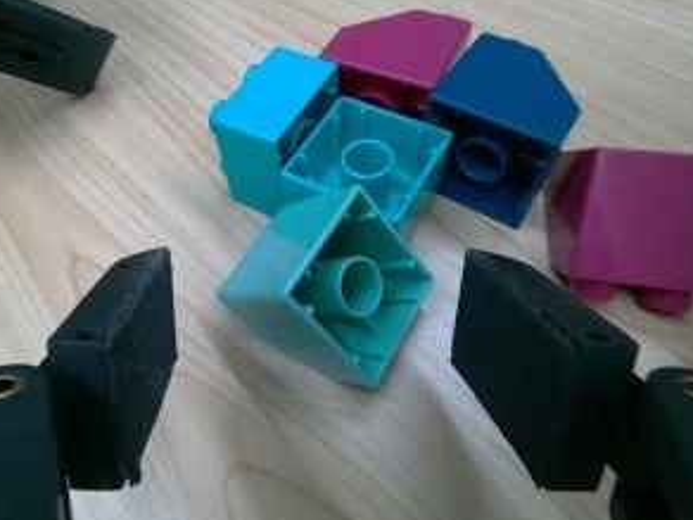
**Question:** I want to know how far the cyan brick at <271, 117> is from the camera.
**Answer:** 0.125 m.

**Question:** Tell me the width of the dark blue brick at <499, 117> in the real world.
**Answer:** 0.031 m.

**Question:** How far does the teal sloped brick at <326, 281> lie from the point of view of this shot?
**Answer:** 0.110 m.

